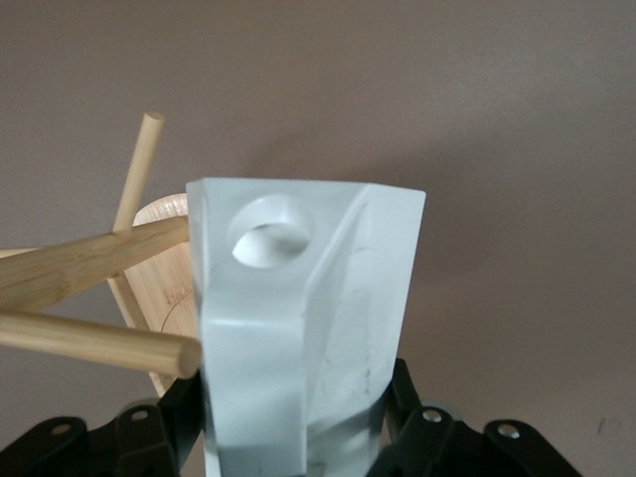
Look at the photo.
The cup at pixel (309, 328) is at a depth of 9 centimetres.
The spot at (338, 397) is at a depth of 13 centimetres.
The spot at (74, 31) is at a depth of 33 centimetres.
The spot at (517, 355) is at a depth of 41 centimetres.
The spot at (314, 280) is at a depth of 10 centimetres.
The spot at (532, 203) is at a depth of 38 centimetres.
